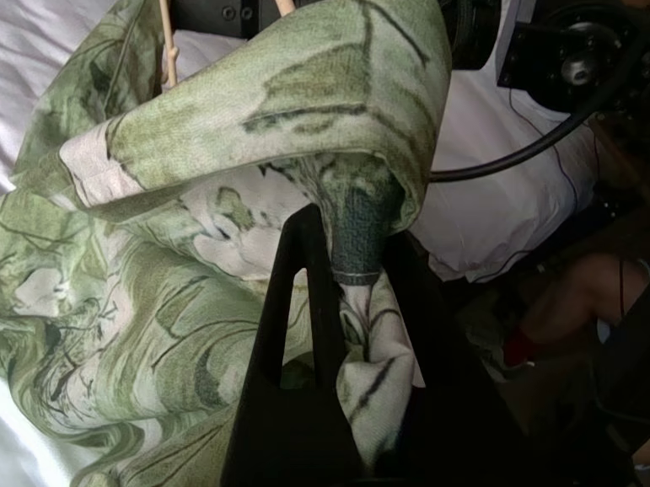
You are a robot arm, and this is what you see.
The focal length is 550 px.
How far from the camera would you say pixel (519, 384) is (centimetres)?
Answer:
Around 154.8cm.
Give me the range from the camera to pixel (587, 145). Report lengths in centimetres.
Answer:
Around 139.7cm.
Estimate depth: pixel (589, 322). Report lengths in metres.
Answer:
Around 1.363m.
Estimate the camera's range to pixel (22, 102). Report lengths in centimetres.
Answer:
Around 54.1cm.
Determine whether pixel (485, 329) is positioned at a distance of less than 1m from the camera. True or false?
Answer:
False.
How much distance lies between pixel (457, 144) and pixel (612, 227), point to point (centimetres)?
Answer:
Around 42.3cm.
